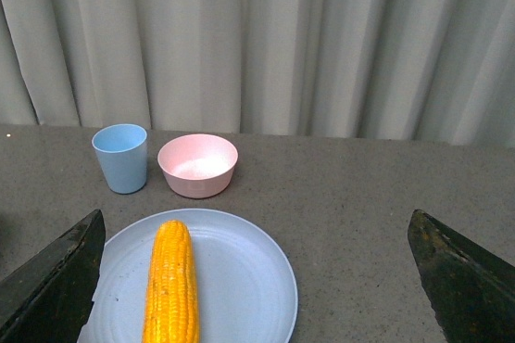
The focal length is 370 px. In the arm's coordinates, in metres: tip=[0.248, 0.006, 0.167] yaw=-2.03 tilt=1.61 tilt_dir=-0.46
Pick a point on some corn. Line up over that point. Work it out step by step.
Corn: at (172, 326)
Spot straight below the gripper: below the image
Offset right in the image ≈ -0.054 m
Offset up in the image ≈ 0.124 m
Image right, in the arm's axes = (cos(yaw), sin(yaw)) = (cos(-2.03), sin(-2.03)) = (-0.443, -0.896)
Image up, in the arm's axes = (-sin(yaw), cos(yaw)) = (0.896, -0.443)
Move = offset right × image right + offset up × image up = -0.054 × (-0.443, -0.896) + 0.124 × (0.896, -0.443) = (0.135, -0.007) m
Goal = tip + move = (0.248, 0.006) + (0.135, -0.007) = (0.383, -0.001) m
Length of the move = √(0.135² + (-0.007)²) = 0.135 m
Lined up to begin with (within 0.02 m)? 0.135 ≥ 0.02, so no
